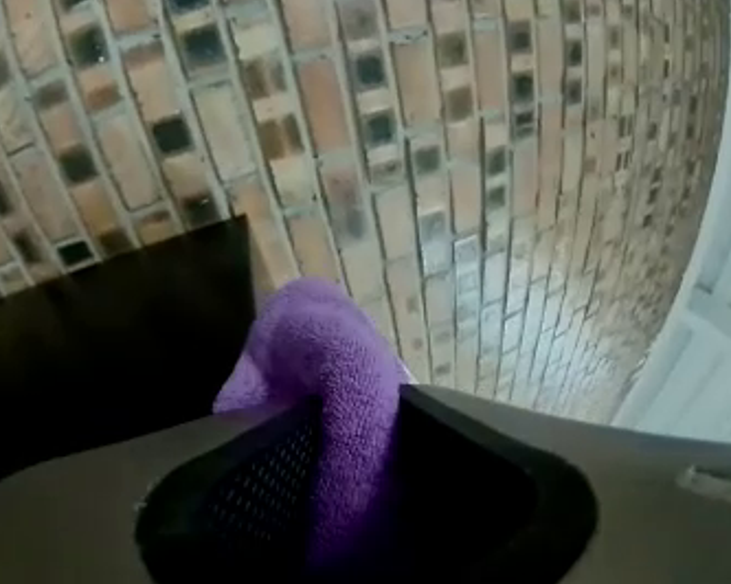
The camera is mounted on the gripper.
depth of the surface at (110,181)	31.2cm
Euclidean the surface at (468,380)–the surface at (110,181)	80.1cm
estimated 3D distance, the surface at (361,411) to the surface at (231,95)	35.5cm
